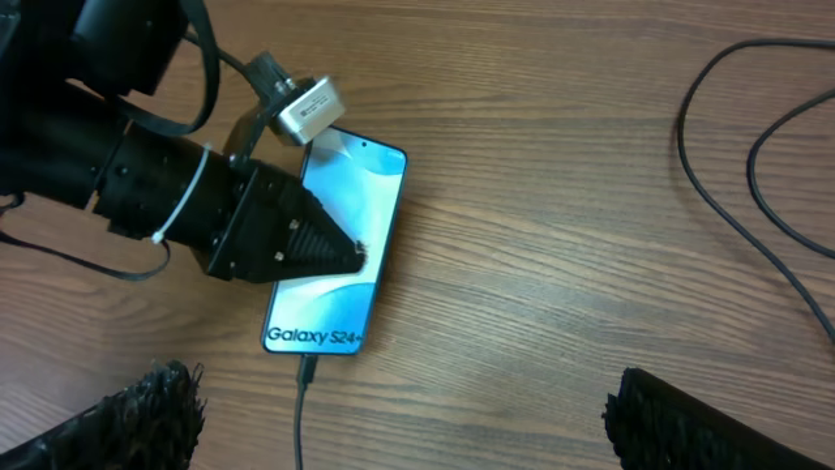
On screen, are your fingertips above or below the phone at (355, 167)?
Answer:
Below.
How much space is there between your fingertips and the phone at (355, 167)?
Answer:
Approx. 0.226 m.
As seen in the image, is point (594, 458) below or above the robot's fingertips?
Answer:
Below.
